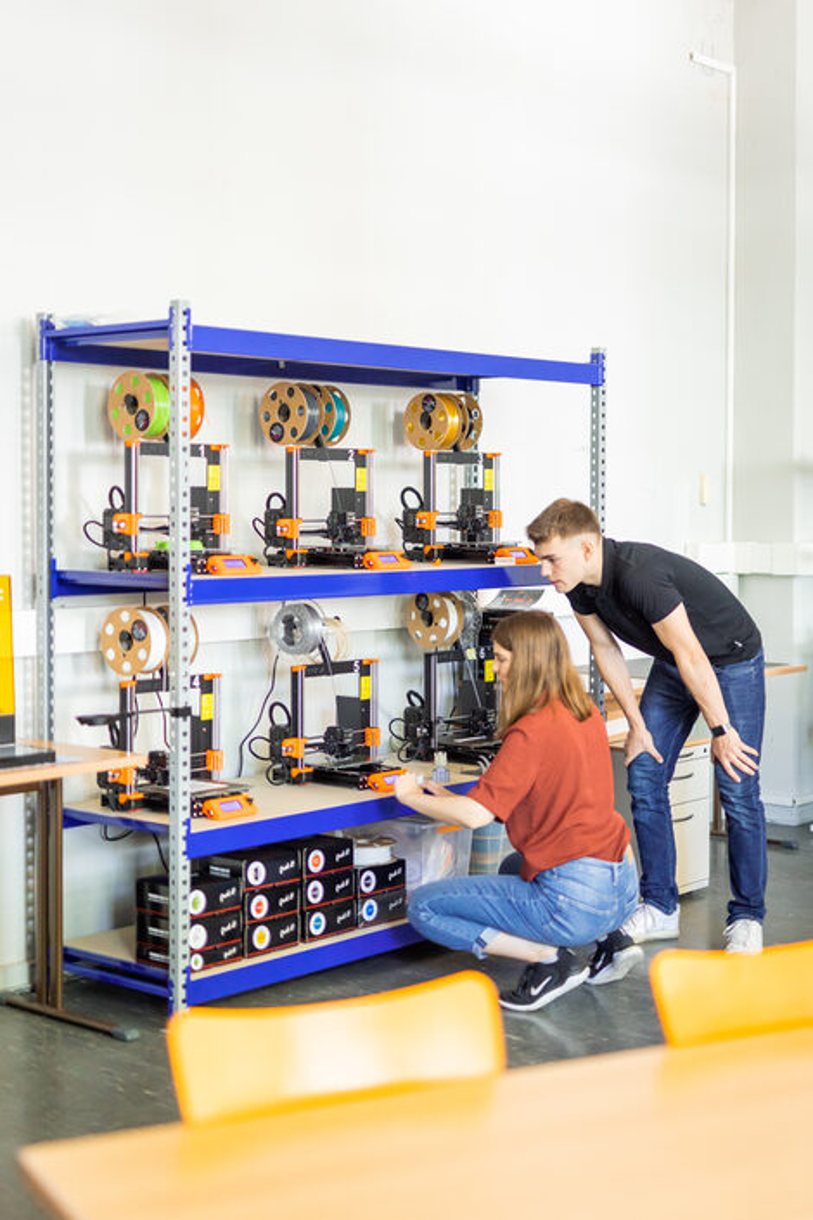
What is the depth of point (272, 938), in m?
4.504
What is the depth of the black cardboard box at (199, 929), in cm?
430.9
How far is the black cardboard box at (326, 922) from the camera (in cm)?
470.3
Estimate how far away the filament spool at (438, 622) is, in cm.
540.2
